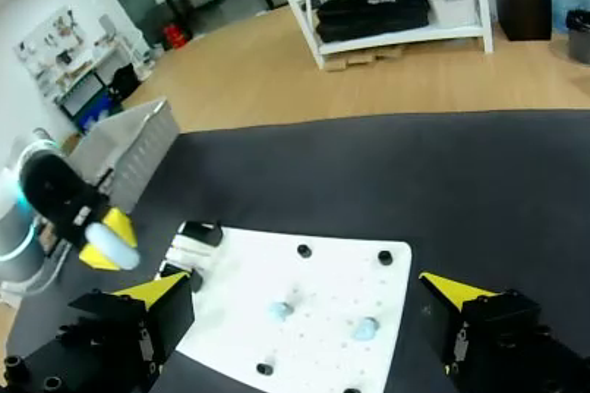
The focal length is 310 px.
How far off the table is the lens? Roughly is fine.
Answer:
approximately 261 mm
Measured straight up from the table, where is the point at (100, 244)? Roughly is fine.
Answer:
approximately 131 mm
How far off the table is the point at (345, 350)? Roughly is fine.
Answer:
approximately 0 mm
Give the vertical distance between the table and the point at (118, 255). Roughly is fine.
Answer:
approximately 115 mm
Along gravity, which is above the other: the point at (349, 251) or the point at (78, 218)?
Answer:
the point at (78, 218)
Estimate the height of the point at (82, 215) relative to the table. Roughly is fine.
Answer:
approximately 131 mm
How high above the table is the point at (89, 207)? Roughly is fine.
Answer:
approximately 129 mm
